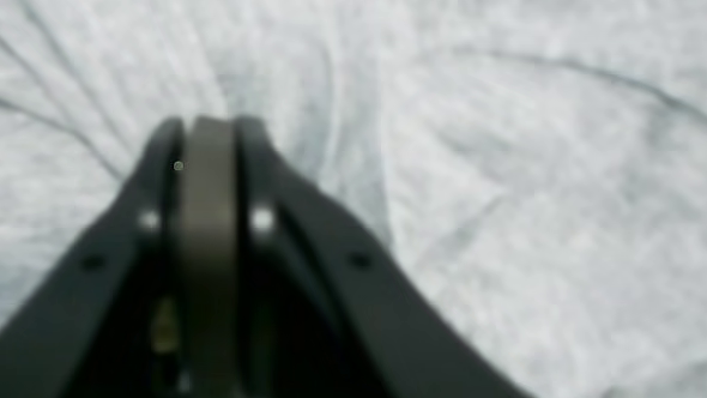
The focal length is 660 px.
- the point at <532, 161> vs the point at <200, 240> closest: the point at <200, 240>
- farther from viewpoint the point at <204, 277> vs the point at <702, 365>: the point at <702, 365>
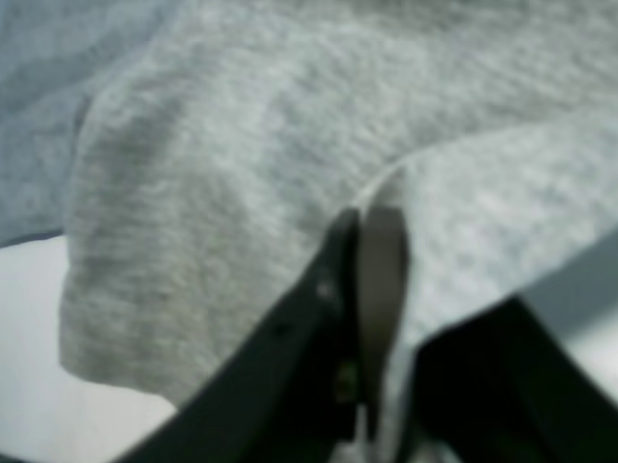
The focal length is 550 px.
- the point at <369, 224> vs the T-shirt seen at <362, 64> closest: the point at <369, 224>
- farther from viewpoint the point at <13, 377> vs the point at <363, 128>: the point at <13, 377>
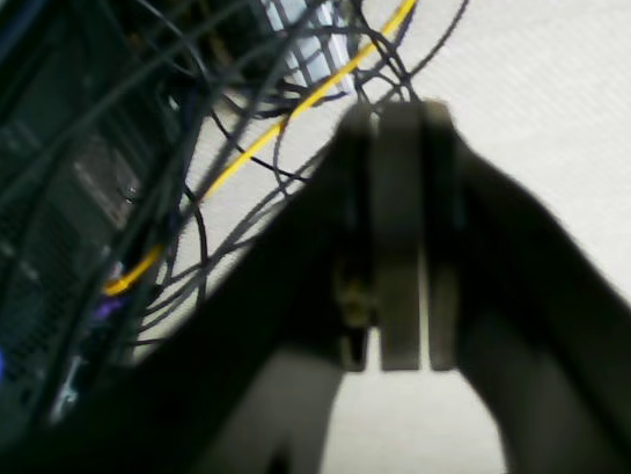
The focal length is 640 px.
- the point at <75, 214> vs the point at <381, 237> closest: the point at <381, 237>
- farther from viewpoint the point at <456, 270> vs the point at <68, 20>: the point at <68, 20>
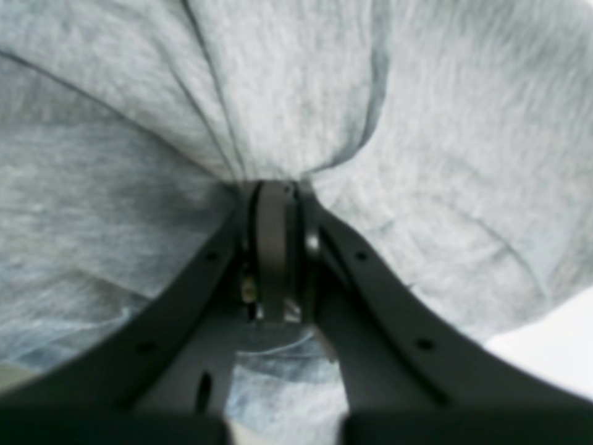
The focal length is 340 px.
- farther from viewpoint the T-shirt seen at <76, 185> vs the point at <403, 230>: the point at <403, 230>
